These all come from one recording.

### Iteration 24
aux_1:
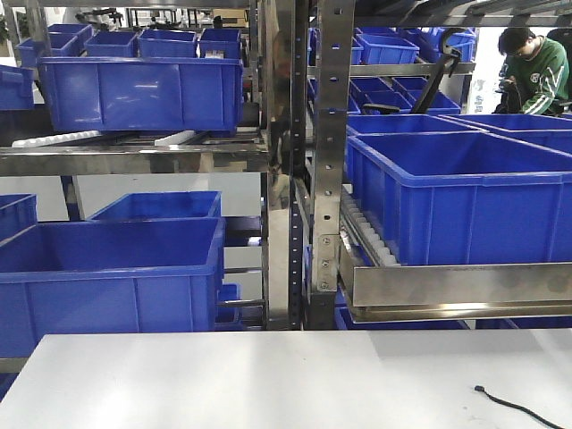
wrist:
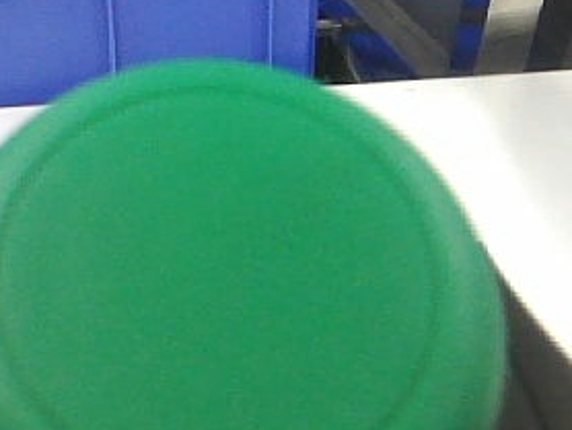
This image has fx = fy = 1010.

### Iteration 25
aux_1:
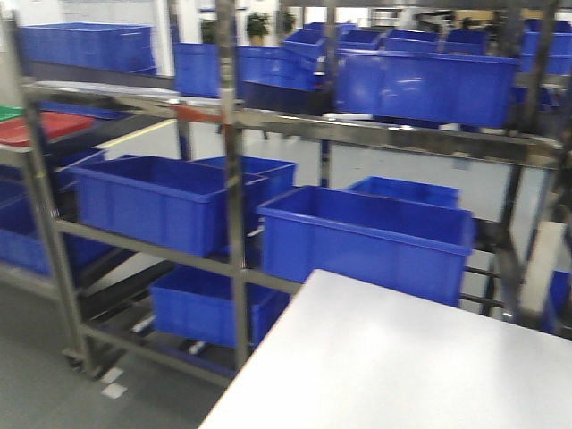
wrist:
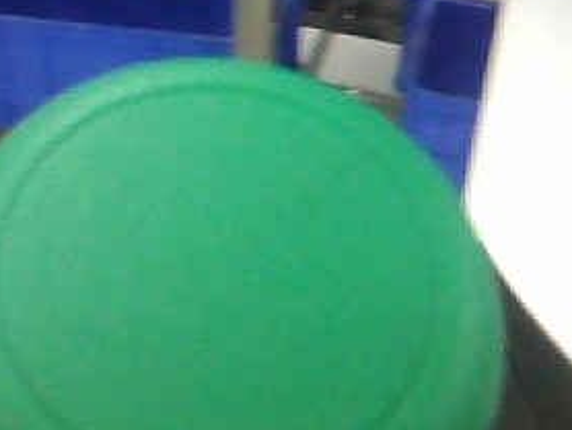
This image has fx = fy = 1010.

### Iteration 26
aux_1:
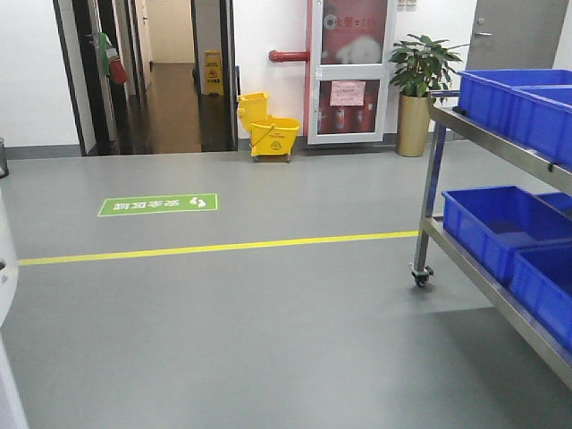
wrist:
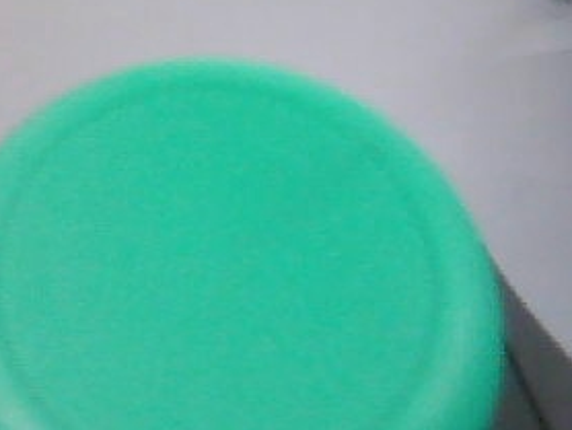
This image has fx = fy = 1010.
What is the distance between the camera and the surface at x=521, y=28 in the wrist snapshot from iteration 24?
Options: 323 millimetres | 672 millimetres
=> 672 millimetres
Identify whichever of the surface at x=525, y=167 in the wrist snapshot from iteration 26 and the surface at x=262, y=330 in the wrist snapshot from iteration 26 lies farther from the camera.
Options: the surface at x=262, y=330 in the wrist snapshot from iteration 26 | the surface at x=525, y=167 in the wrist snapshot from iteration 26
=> the surface at x=525, y=167 in the wrist snapshot from iteration 26
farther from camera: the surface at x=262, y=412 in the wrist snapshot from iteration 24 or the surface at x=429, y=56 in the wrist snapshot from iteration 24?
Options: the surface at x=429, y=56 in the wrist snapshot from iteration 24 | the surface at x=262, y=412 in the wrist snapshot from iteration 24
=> the surface at x=429, y=56 in the wrist snapshot from iteration 24
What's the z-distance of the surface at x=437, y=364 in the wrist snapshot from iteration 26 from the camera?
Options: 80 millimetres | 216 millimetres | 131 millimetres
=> 80 millimetres
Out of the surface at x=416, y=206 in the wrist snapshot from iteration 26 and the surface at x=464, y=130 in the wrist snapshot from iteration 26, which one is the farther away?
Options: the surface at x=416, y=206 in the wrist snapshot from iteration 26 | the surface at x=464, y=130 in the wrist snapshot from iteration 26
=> the surface at x=464, y=130 in the wrist snapshot from iteration 26
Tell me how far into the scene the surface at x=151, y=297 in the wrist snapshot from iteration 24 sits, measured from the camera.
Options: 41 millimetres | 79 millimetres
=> 79 millimetres
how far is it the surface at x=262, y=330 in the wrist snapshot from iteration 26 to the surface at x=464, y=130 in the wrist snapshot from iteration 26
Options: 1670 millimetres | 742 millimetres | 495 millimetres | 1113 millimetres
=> 1670 millimetres
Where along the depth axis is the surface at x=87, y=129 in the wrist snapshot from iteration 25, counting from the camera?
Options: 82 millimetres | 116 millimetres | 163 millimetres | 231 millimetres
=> 82 millimetres
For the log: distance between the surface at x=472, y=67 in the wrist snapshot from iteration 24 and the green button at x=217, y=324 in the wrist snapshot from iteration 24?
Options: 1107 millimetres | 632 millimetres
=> 632 millimetres
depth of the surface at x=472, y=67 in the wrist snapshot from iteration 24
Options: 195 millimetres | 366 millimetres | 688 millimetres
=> 688 millimetres
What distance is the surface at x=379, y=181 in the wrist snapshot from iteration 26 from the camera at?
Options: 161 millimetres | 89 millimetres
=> 89 millimetres
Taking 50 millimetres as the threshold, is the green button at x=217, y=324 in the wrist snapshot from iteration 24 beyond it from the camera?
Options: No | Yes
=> Yes
